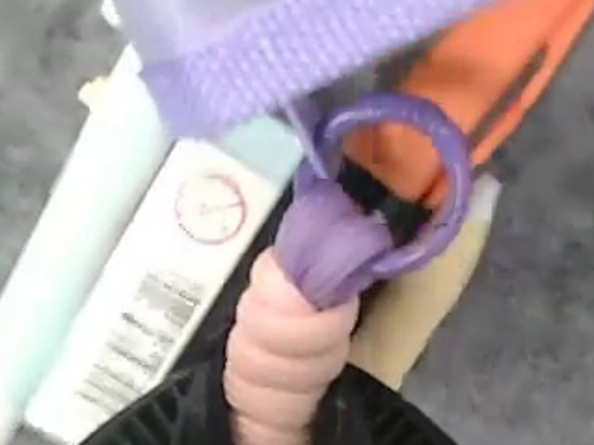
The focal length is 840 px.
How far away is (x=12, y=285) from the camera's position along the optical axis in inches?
5.36

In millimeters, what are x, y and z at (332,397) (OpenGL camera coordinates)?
(5, -26, -121)

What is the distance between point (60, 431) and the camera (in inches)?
5.18

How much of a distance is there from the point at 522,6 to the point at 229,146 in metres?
0.047

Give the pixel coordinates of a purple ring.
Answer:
[397, 170]

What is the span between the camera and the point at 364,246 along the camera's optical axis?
4.41 inches

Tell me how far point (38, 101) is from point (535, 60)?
0.251ft

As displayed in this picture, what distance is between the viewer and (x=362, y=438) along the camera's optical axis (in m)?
0.111

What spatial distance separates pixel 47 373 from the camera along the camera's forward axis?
0.134m

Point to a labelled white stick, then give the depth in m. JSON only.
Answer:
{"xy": [174, 298], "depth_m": 0.126}

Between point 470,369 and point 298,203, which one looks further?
point 470,369

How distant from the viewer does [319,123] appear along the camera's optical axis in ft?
0.398

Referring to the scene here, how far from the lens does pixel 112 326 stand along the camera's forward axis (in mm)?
128

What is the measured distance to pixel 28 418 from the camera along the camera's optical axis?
0.444 feet

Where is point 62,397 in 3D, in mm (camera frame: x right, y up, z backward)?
(-36, -27, -131)

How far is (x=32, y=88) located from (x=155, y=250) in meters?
0.033
